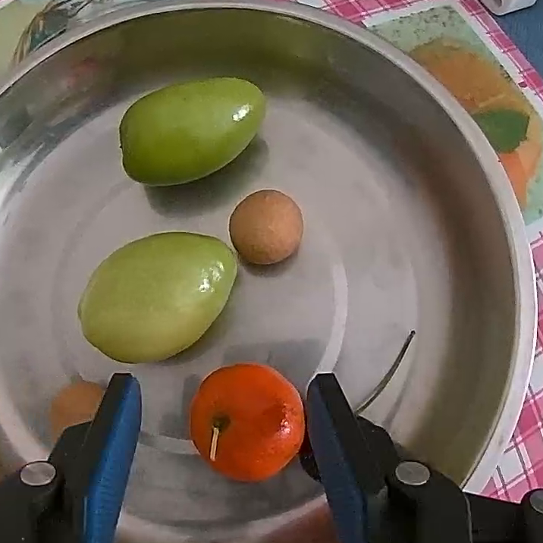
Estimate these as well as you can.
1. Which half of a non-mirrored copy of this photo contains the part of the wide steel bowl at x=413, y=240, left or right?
right
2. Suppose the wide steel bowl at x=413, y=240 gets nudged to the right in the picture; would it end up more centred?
no
